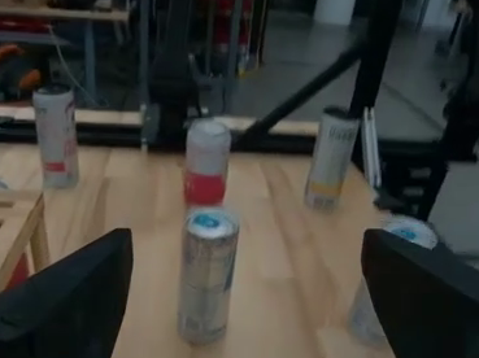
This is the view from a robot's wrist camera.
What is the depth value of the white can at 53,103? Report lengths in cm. ~60.1 centimeters.
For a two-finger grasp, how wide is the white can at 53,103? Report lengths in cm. ~5.5 centimeters.
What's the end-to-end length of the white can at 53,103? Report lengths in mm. ~163 millimeters.
